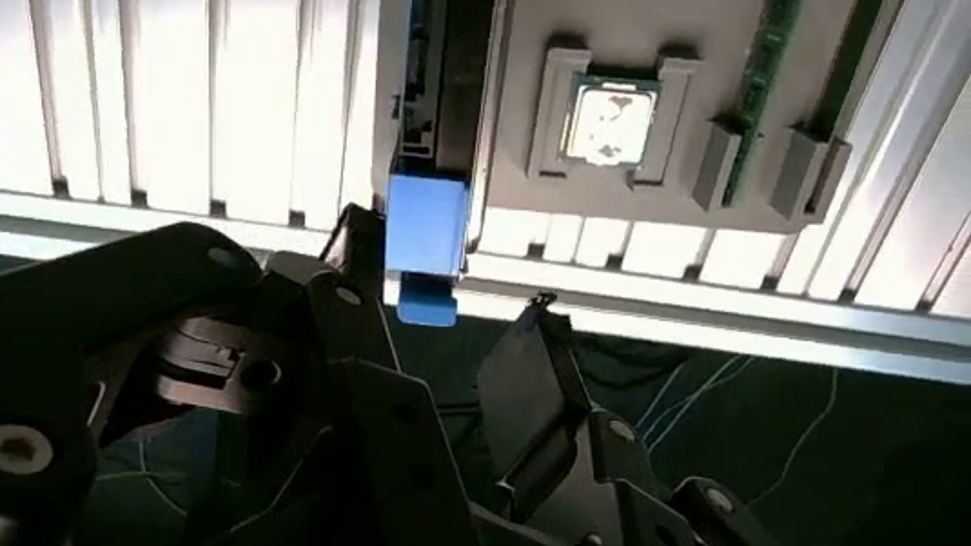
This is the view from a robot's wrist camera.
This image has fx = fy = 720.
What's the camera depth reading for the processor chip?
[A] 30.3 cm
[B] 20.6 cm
[A]
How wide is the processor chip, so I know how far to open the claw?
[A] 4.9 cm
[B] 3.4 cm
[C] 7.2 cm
[B]
